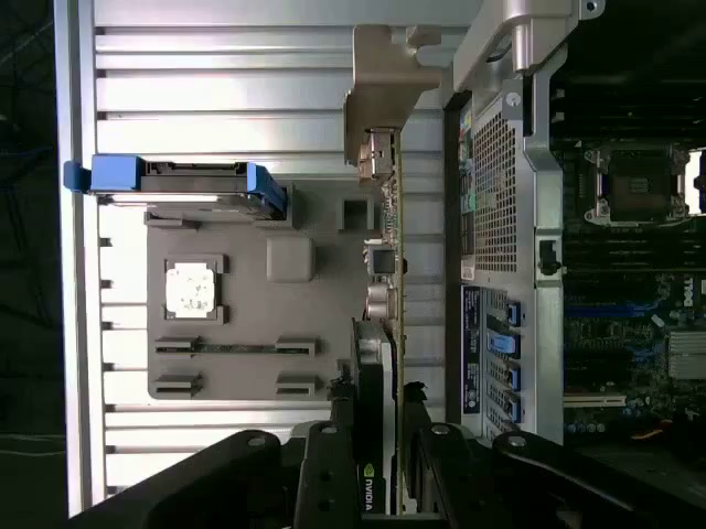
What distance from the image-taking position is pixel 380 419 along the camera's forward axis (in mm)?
131

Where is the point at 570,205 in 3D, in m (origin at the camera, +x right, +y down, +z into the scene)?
(0.200, -0.059, 0.394)

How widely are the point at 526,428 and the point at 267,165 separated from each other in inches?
12.11

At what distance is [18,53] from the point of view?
1250 millimetres

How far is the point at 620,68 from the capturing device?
14.58 inches

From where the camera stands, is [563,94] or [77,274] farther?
[77,274]

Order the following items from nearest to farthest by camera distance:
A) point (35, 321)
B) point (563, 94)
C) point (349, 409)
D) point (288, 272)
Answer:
point (349, 409)
point (288, 272)
point (563, 94)
point (35, 321)

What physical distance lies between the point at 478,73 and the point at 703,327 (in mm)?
318

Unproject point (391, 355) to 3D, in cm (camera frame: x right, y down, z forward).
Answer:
(1.2, 2.7, 13.5)

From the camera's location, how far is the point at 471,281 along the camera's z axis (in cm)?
36.9

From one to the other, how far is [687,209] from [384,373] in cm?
40.1

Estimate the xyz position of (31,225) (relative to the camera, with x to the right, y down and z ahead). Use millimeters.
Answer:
(-938, -131, 1257)

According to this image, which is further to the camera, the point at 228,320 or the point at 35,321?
the point at 35,321

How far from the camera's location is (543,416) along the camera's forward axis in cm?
24.8

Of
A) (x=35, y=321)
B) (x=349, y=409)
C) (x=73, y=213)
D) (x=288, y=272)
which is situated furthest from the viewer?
(x=35, y=321)

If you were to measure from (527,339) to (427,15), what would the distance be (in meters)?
0.319

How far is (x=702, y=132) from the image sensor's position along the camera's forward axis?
0.393 m

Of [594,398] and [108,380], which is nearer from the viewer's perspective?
[594,398]

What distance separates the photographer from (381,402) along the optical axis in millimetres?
131

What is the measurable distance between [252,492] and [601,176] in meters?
0.407

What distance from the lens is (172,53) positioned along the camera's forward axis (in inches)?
15.99

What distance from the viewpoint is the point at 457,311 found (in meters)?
0.399

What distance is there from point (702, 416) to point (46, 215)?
1.517m
